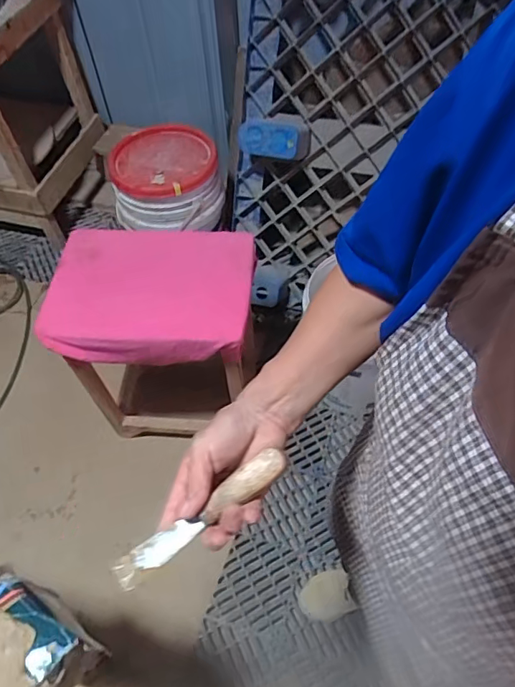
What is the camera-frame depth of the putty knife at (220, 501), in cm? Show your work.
Edges: (118, 581), (285, 455)
Physical size across the line of sight ≈ 17.0 cm
Apparent size = √((285 − 118)² + (581 − 455)²) = 209 px
Focal length ≈ 500 px
Distance = focal length × physical size / apparent size = 500 × 17.0 / 209 = 40.7 cm
